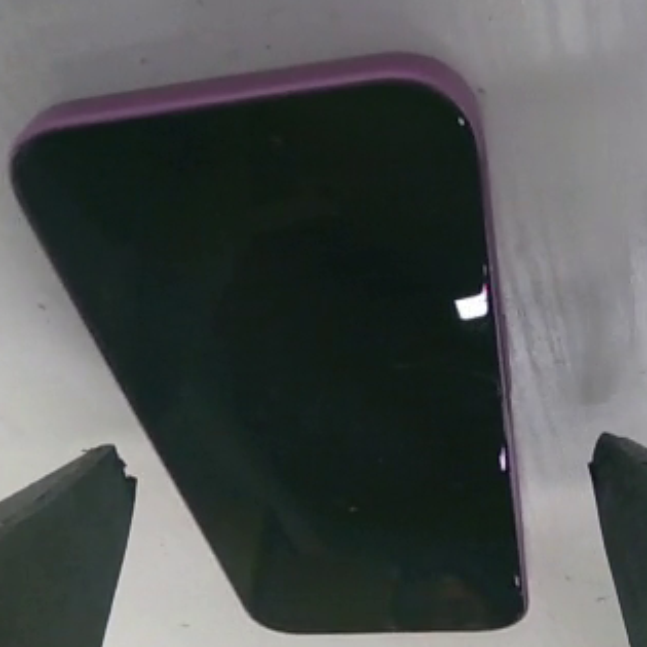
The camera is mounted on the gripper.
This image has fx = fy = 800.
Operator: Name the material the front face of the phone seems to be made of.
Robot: Glass
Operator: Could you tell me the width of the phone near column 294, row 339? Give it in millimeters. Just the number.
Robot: 71
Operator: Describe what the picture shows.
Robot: A phone with a dark, glossy screen and a purple case lies on a light grey surface, with two dark gripper fingers at the lower edges of the view.
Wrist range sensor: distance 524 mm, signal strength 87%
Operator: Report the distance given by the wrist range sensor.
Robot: 524 mm
